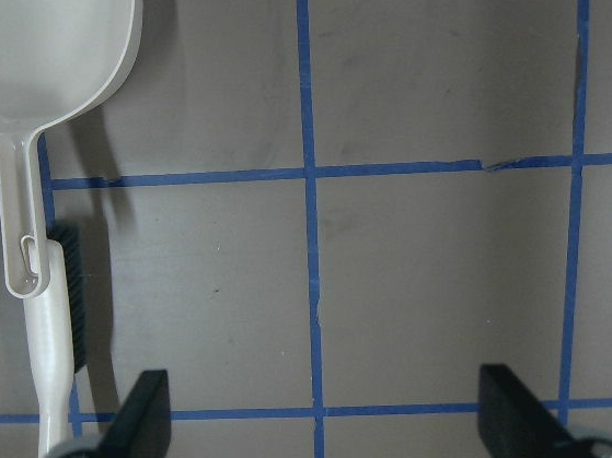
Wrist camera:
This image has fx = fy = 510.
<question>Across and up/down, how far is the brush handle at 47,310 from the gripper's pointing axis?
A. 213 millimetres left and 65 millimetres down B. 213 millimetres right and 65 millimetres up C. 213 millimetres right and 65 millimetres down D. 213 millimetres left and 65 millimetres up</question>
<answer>A</answer>
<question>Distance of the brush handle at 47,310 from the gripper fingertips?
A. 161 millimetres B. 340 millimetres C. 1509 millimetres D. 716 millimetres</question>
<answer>B</answer>
